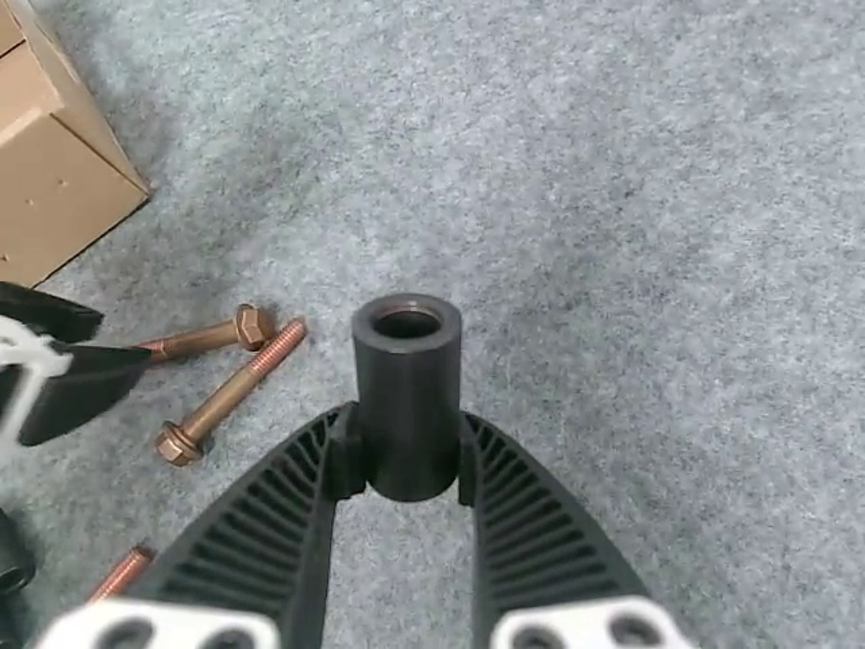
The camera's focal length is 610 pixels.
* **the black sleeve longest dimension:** 4.2 centimeters.
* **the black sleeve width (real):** 1.9 centimeters.
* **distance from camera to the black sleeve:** 10.9 centimeters.
